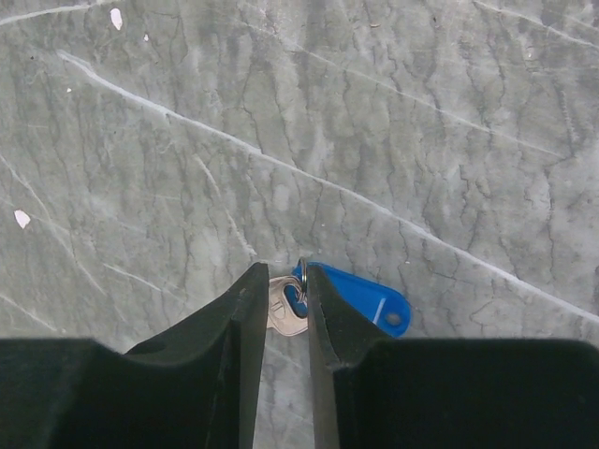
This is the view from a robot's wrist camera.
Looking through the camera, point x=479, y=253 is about 5.6 in away.
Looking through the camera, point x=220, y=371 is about 2.7 in away.
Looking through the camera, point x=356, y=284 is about 6.1 in away.
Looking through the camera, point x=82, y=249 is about 7.5 in away.
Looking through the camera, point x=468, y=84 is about 5.2 in away.
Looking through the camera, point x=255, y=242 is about 6.5 in away.
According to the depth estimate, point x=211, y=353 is 2.7 in from the camera.
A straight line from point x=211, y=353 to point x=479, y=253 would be 4.2 in long.
